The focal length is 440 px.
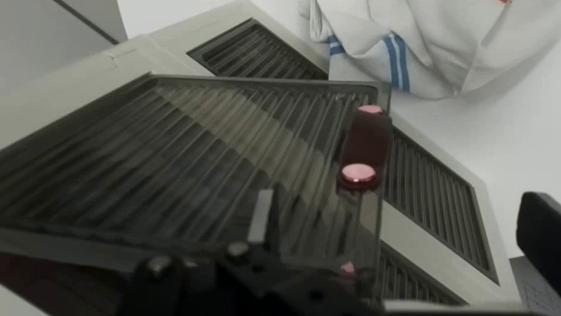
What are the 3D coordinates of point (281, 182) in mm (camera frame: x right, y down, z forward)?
(1, 13, 230)

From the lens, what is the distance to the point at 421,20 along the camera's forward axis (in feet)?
1.645

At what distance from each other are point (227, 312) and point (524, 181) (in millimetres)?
634

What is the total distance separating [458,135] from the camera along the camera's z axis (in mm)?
623

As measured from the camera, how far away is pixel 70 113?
287 millimetres

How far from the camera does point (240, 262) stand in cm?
11.2

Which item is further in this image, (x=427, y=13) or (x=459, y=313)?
(x=427, y=13)

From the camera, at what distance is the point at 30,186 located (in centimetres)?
22.3

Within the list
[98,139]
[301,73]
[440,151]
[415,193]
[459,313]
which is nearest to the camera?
[459,313]

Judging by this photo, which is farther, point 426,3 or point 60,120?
point 426,3

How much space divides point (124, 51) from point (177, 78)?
0.057 metres

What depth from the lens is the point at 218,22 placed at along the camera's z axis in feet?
1.716

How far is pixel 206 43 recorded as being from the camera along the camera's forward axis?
468 mm

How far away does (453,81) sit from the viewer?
20.70 inches

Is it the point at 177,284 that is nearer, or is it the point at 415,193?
the point at 177,284

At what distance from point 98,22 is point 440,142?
75.9cm

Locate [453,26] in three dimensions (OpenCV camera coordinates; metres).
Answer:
(0.196, -0.149, 0.481)

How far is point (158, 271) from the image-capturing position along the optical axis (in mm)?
106

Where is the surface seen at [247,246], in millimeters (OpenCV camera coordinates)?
(-9, 24, 117)

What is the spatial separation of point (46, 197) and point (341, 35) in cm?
38.1

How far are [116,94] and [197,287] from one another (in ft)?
0.810

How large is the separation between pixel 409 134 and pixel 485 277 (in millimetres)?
254

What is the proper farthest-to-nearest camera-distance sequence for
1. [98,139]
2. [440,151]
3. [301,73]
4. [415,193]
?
[440,151]
[301,73]
[415,193]
[98,139]
